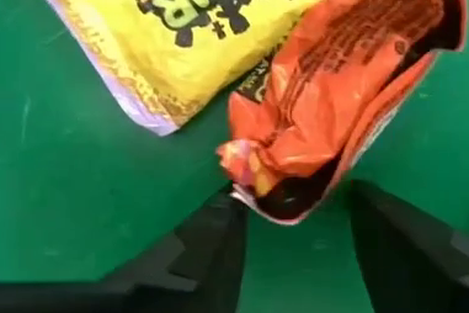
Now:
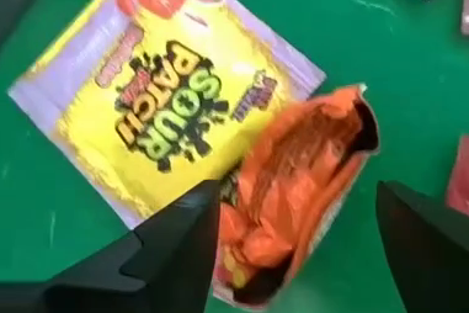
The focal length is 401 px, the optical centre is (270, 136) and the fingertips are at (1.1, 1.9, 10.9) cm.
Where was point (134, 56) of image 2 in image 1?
out of view
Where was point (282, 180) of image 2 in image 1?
[326, 75]
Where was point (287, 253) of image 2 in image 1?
[326, 161]
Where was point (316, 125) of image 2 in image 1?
[386, 7]
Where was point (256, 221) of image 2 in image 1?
[288, 119]
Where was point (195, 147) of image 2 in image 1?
[228, 20]
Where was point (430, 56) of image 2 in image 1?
out of view
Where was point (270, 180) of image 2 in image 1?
[310, 73]
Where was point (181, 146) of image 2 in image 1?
[211, 15]
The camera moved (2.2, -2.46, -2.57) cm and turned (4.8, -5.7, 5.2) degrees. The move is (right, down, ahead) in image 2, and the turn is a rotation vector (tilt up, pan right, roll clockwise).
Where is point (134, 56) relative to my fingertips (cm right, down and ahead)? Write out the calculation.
Match in image 1: out of view, so can't triangulate
Estimated depth ≈ 14.0 cm
Right of the camera = (x - centre x) × depth / focal length = (134 - 270) × 14.0 / 401 = -4.7 cm
Down from the camera = (y - centre y) × depth / focal length = (56 - 136) × 14.0 / 401 = -2.8 cm
Offset = (right, down, depth) - fingertips = (-4.7, -2.8, 14.0) - (1.1, 1.9, 10.9) = (-5.8, -4.7, 3.1) cm
Between the fingers? no
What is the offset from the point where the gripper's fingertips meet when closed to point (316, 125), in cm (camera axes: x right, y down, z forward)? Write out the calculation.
Match in image 1: (386, 7)
Lens distortion: small
With the camera's turn undone = (386, 7) rotated by (-4.8, 5.7, -5.2) degrees = (416, 28)
Disparity in x = 416 - 316 = 100 px
Pixels from centre = 416 - 270 = 146 px
Depth = (focal length × move right - pixels from centre × move ahead) / disparity = (401 × 2.2 - 146 × (-2.57)) / 100 = (882.2 - (-375.22)) / 100 = 1257.42 / 100 = 12.6 cm
Right of the camera = (x - centre x) × depth / focal length = (316 - 270) × 12.6 / 401 = 1.4 cm
Down from the camera = (y - centre y) × depth / focal length = (125 - 136) × 12.6 / 401 = -0.3 cm
Offset = (right, down, depth) - fingertips = (1.4, -0.3, 12.6) - (1.1, 1.9, 10.9) = (0.3, -2.2, 1.7) cm
Between the fingers? no
